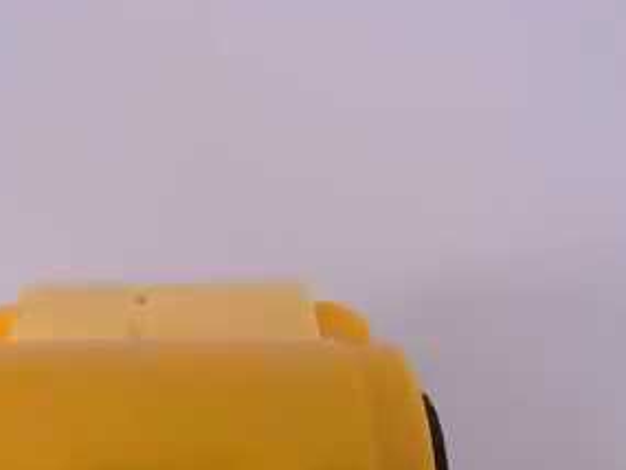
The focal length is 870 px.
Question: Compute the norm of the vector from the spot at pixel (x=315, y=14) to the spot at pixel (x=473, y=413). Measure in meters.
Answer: 0.091 meters

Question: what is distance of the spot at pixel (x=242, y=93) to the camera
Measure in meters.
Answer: 0.187 meters

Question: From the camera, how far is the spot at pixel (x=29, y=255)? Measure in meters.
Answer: 0.170 meters

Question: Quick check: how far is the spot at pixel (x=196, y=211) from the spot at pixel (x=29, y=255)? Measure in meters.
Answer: 0.035 meters

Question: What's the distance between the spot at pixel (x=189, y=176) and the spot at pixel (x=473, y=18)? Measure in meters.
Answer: 0.072 meters

